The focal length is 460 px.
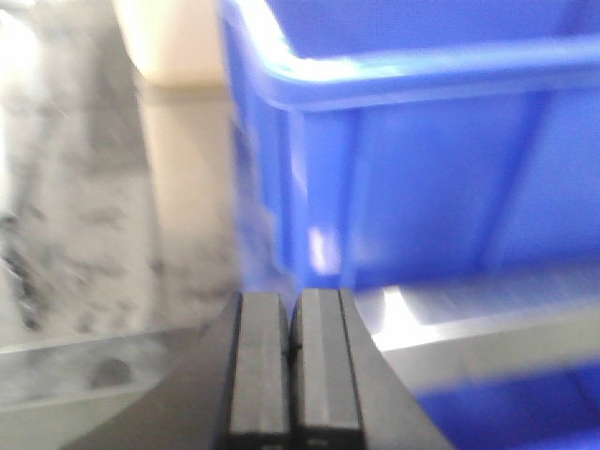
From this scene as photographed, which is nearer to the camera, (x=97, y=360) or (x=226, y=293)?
(x=97, y=360)

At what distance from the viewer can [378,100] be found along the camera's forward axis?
20.7cm

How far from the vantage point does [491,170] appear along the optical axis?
263 mm

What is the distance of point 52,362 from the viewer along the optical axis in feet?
0.828

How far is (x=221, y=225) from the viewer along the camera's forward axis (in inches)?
14.85

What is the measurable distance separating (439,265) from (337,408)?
0.798ft

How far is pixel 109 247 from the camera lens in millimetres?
354

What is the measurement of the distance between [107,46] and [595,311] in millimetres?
712

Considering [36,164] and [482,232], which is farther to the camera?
[36,164]

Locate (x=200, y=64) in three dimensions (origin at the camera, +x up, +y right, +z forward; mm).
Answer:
(170, -107, 566)

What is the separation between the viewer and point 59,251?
0.349 metres

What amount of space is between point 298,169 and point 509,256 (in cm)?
16.0

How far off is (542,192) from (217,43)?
1.274ft

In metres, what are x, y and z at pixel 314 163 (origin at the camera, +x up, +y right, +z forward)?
(0.021, 0.014, 0.241)

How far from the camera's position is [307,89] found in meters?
0.199

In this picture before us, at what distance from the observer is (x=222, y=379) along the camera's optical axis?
80 mm

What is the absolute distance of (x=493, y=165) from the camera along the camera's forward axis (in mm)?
262

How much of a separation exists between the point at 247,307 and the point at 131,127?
0.449m

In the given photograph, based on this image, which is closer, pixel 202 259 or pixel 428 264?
pixel 428 264

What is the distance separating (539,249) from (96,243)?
1.044 feet

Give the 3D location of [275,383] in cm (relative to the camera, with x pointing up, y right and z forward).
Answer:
(-3.2, -0.2, 8.3)

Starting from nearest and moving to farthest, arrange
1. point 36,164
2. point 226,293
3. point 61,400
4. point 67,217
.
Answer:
1. point 61,400
2. point 226,293
3. point 67,217
4. point 36,164

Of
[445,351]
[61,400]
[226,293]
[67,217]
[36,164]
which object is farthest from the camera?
[36,164]
